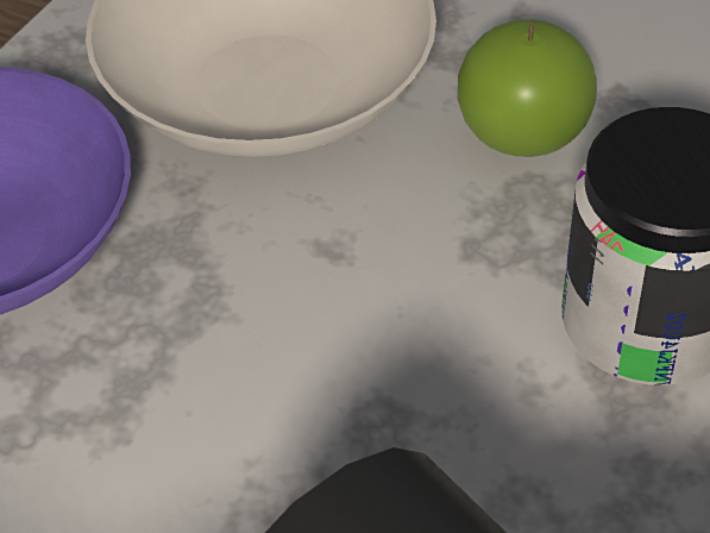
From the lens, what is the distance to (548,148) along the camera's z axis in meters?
0.81

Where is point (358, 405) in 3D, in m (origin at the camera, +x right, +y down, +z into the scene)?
(0.002, 0.066, 0.729)

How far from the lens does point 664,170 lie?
0.67 metres

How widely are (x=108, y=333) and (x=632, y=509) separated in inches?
10.53

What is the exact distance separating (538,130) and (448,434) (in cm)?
17.4

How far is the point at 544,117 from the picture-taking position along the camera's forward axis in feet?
2.58

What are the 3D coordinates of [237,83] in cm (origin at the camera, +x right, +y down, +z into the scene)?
(-6.7, -10.4, 87.2)

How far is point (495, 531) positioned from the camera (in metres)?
0.45

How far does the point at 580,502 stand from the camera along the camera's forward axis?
0.69 metres

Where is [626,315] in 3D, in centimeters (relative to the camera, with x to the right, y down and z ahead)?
(12.3, 2.2, 69.4)

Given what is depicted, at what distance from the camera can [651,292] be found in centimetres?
67.6

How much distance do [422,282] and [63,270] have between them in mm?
179

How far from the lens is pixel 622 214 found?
658mm

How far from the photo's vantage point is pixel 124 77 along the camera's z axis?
2.776ft

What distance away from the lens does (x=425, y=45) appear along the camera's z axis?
82.9 cm
